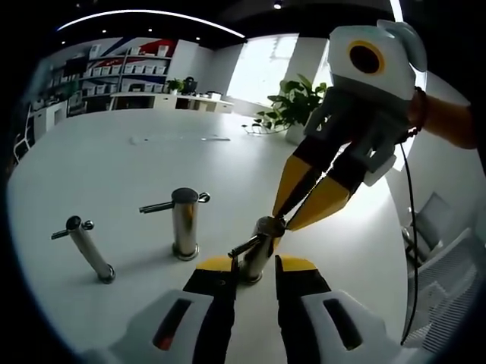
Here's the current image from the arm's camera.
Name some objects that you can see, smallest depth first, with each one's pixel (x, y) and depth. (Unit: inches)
- green potted plant: [291, 108]; 26.3 in
- green potted plant: [175, 86]; 93.6 in
- white storage bin: [149, 69]; 115.2 in
- white storage bin: [159, 70]; 124.0 in
- white storage bin: [148, 88]; 127.6 in

